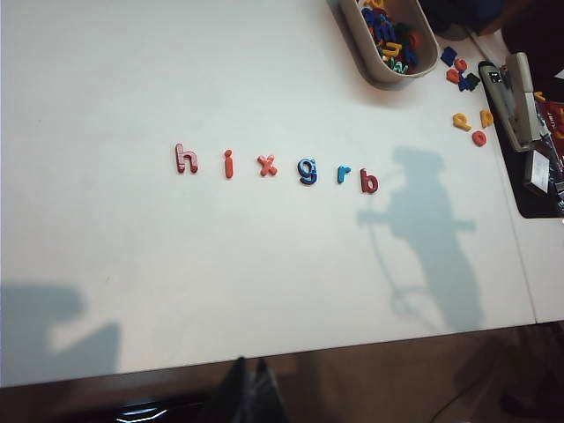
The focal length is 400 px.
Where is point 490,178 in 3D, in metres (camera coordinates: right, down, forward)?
(0.314, -0.053, 0.629)

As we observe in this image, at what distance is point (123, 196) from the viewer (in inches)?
15.62

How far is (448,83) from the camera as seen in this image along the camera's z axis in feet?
2.142

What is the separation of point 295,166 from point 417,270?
0.207m

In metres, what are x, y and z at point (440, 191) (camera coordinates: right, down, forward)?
(0.216, -0.030, 0.576)

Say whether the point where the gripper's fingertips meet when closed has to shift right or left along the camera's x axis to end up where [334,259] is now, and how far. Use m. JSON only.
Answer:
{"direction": "right", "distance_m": 0.062}

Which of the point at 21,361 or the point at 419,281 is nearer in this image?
the point at 21,361

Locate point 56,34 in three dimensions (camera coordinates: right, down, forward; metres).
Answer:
(-0.241, -0.184, 0.415)

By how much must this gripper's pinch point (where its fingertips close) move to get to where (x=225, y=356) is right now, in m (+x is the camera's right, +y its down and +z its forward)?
(-0.054, 0.103, 0.298)

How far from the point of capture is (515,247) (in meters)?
0.606

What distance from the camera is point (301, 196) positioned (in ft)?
1.574

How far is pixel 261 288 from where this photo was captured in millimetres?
427

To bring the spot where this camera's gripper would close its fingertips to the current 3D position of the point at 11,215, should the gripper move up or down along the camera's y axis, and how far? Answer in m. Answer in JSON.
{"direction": "up", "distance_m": 0.035}

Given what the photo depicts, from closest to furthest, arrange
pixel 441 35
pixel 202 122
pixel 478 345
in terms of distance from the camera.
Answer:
pixel 202 122 < pixel 441 35 < pixel 478 345

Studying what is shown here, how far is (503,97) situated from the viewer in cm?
67.8

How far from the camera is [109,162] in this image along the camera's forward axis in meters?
0.400

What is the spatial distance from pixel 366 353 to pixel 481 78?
90.0 cm

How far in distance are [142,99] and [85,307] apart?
8.69 inches

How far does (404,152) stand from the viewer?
0.569 m

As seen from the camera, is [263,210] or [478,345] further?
[478,345]

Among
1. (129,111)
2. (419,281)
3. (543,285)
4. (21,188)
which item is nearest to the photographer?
(21,188)

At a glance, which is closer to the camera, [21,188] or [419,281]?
[21,188]

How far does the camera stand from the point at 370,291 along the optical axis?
481mm

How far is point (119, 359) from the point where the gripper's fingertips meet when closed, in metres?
0.311

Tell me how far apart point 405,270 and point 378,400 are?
0.901 metres

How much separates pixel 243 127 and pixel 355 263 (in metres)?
0.211

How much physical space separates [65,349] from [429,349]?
1278 millimetres
